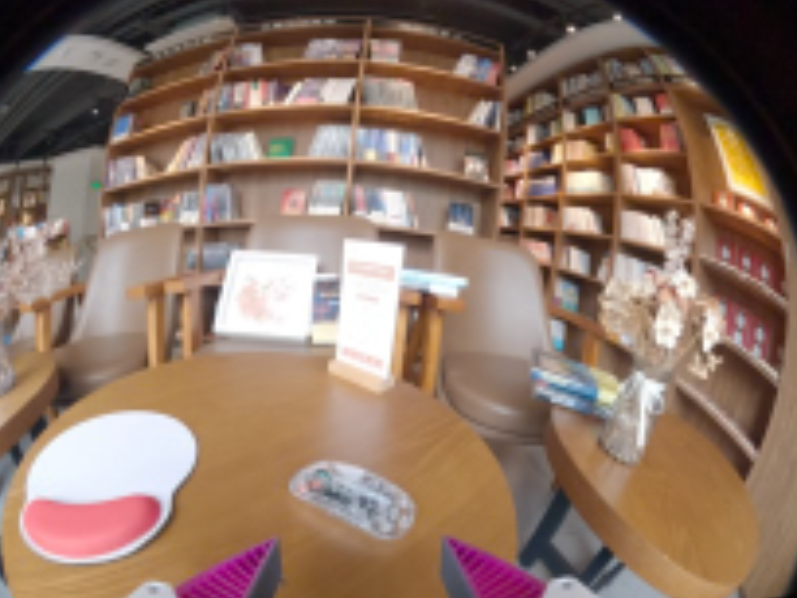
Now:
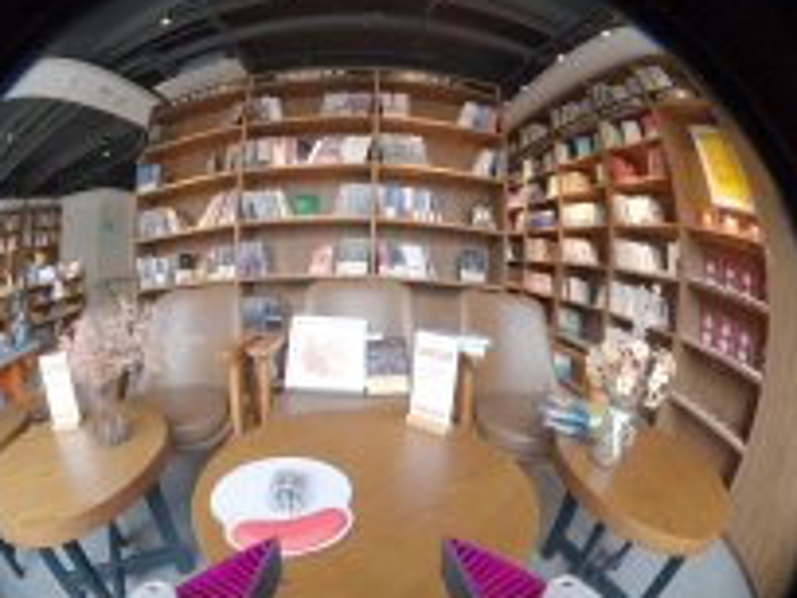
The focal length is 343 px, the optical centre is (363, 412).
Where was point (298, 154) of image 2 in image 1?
[276, 96]
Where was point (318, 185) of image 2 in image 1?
[295, 128]
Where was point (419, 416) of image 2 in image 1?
[347, 364]
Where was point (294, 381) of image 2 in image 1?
[227, 325]
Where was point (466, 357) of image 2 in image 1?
[432, 297]
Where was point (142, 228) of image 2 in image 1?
[111, 177]
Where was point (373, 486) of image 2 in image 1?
[230, 464]
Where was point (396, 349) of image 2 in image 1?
hidden
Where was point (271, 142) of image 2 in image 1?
[248, 86]
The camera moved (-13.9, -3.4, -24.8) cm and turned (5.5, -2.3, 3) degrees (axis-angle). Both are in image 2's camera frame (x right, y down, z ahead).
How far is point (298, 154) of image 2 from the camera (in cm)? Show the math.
In image 1: (276, 96)
Lens distortion: too large to triangulate
Estimated depth ≈ 174.9 cm
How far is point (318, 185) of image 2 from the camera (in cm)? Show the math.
In image 1: (295, 128)
Lens distortion: too large to triangulate
Estimated depth ≈ 203.2 cm
